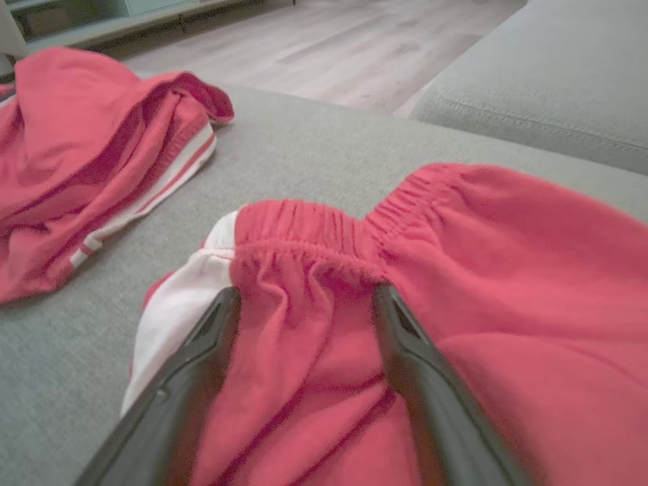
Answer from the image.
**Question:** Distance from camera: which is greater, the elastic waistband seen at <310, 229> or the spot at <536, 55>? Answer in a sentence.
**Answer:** The spot at <536, 55> is the more distant one.

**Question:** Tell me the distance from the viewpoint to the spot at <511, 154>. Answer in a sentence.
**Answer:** It's 241 mm away.

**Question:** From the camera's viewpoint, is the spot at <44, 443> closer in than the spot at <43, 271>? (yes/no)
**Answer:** yes

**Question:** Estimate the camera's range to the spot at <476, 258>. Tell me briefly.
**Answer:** About 108 mm.

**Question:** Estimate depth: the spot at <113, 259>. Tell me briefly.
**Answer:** Roughly 158 mm.

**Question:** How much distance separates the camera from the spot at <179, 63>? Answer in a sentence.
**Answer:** The camera is 1658 mm from the spot at <179, 63>.

